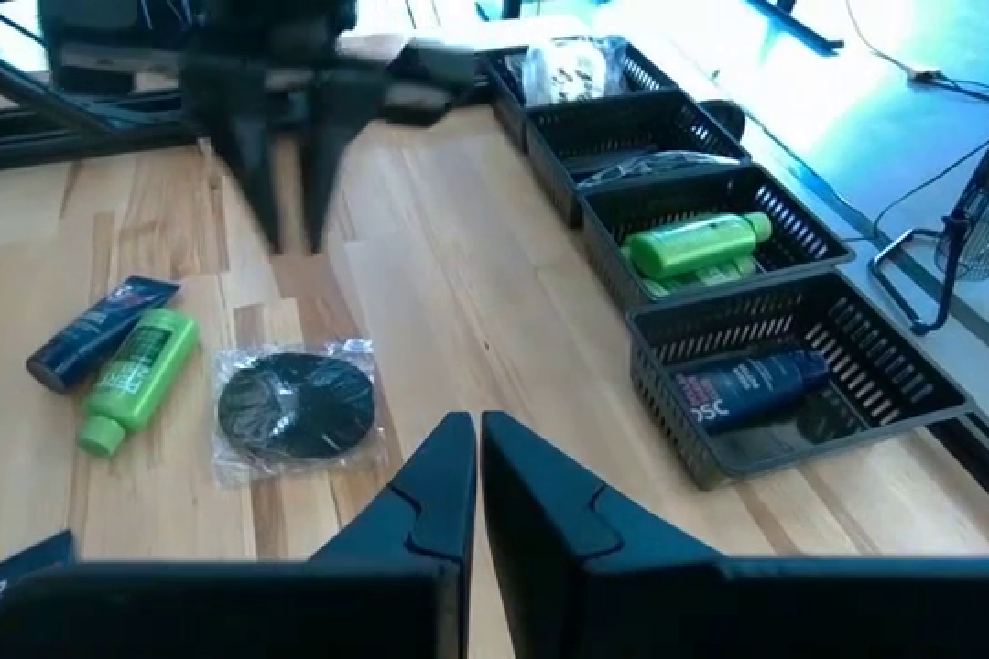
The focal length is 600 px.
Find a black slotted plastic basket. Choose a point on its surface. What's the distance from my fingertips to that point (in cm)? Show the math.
Where the fingertips would meet: at (486, 430), depth ≈ 10.9 cm
Black slotted plastic basket: at (889, 394), depth ≈ 35.3 cm
Forward = object depth - fingertip depth = 35.3 - 10.9 = 24.4 cm
Right of the fingertips ≈ 26.5 cm
Down from the fingertips ≈ 2.1 cm
Distance = √(forward² + right² + down²) = √(24.4² + 26.5² + 2.1²) = 36.1 cm
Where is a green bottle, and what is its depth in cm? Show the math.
Position in the image: (125, 399)
Edges: (92, 452), (177, 313)
Size in pixels = √((177 - 92)² + (452 - 313)²) = 163 px
Real size ≈ 9.8 cm
Distance = focal length × real size / size in pixels = 600 × 9.8 / 163 = 36.1 cm
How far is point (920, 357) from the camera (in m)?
0.336
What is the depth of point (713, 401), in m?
0.360
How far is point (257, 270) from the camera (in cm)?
44.6
